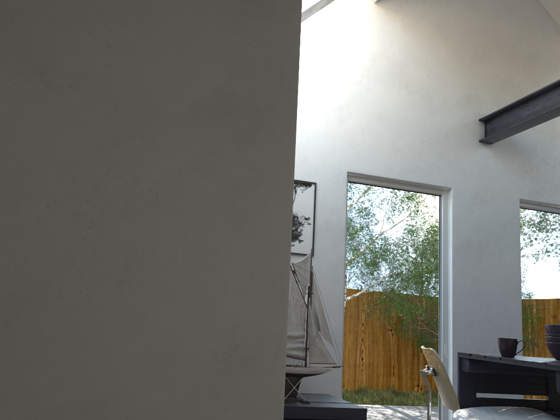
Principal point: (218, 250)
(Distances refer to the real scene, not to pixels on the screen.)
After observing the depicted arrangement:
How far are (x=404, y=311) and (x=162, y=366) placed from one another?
2913 mm

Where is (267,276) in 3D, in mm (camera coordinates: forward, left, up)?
(1667, -162, -89)

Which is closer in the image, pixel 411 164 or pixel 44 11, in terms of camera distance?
pixel 44 11

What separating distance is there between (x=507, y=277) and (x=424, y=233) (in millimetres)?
818

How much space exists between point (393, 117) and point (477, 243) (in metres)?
1.27

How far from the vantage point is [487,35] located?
434cm

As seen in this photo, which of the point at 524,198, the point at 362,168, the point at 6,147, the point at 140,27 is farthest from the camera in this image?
the point at 524,198

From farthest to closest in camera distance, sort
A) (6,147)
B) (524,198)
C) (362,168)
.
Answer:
(524,198)
(362,168)
(6,147)

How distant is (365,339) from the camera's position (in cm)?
380

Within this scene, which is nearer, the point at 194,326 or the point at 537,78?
the point at 194,326

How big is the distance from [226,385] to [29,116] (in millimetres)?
1077

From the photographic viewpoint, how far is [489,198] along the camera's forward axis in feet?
13.6

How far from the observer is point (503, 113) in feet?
13.2

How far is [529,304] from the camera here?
4204mm

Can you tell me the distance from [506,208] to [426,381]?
7.26 ft

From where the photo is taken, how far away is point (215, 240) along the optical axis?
1.64 metres

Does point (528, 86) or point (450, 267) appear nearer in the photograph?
point (450, 267)

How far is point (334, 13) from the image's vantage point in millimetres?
3973

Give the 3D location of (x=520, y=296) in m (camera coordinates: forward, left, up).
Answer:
(4.10, -2.57, -0.39)

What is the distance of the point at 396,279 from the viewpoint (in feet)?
12.9

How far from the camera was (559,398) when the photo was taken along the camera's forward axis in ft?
10.4

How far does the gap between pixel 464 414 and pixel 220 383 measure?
198cm

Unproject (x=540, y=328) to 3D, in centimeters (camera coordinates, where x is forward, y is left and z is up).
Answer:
(420, -280, -69)
